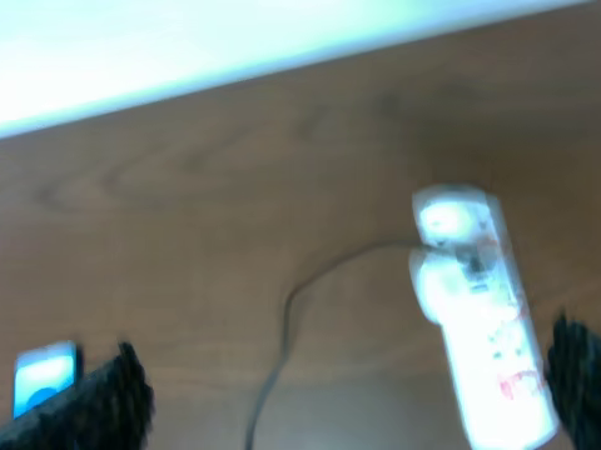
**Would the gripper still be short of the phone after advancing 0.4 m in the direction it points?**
no

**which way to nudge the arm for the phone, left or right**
left

